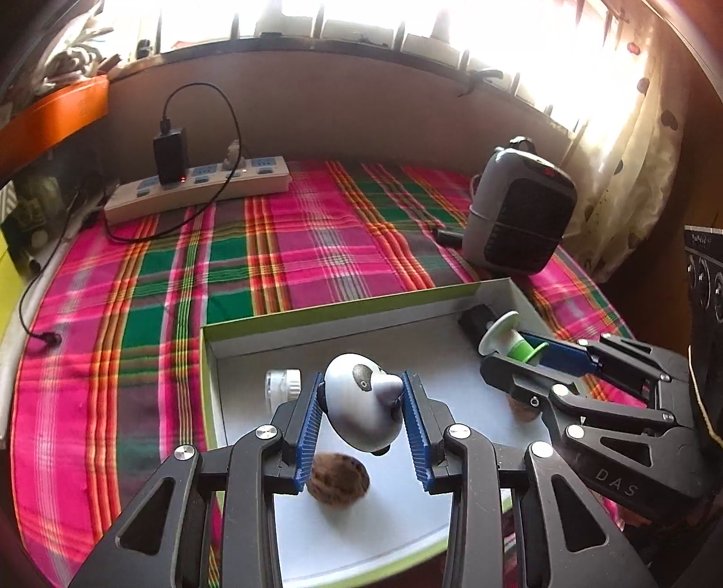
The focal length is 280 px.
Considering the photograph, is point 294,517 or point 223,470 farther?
point 294,517

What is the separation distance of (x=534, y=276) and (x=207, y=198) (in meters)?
0.410

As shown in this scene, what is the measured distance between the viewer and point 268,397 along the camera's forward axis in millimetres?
129

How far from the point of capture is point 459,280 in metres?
0.261

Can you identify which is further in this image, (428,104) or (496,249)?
(428,104)

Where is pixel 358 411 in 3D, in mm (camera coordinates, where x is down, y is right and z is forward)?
(39, -1, 99)

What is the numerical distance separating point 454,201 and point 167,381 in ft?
1.407

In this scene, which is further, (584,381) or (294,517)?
(584,381)

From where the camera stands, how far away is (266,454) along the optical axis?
6.9 cm

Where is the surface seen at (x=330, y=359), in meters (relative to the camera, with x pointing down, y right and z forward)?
(0.034, -0.020, 0.178)

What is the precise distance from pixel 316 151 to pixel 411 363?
1.323 feet

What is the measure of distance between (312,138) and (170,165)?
246 millimetres

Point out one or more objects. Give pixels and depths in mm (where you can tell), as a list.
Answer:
- white panda-faced round toy [356,407]: 99 mm
- power strip [198,190]: 266 mm
- brown walnut [336,481]: 107 mm
- small clear jar [283,385]
- white box [316,334]: 178 mm

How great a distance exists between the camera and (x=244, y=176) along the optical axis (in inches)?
11.31

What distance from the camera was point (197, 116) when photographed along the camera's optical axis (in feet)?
1.013

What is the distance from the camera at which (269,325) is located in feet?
0.513

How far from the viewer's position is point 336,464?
0.371 feet

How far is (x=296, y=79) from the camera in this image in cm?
32.3
